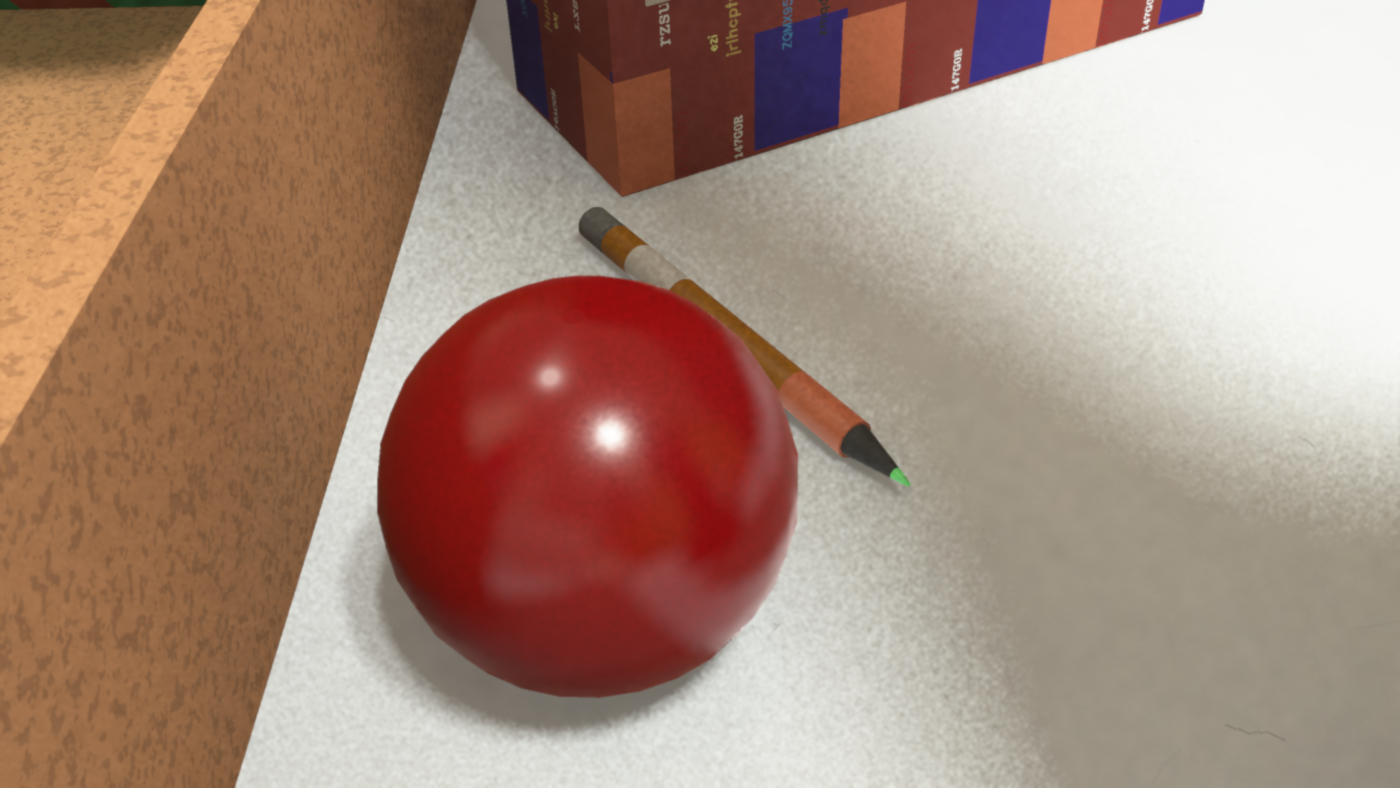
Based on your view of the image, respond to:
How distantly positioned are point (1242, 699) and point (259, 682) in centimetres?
13.8

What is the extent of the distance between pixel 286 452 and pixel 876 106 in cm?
16.7

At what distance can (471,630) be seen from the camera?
6.83 inches

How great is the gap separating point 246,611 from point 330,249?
0.228ft

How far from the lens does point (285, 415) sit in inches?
8.38

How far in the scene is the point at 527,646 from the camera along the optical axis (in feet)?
0.562

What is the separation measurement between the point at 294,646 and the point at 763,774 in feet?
0.237

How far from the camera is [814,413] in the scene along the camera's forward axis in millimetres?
236

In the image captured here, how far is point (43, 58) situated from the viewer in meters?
0.352

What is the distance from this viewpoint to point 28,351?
14.1 cm

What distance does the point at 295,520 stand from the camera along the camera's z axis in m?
0.217

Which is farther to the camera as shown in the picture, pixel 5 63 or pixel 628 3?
pixel 5 63

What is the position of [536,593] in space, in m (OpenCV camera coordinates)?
(-0.019, 0.023, 0.166)

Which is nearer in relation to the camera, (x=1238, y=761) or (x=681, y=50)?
(x=1238, y=761)

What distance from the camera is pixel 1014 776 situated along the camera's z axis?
0.188 meters

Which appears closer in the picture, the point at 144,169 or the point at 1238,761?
the point at 144,169

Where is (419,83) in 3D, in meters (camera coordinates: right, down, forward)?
(-0.061, -0.068, 0.308)
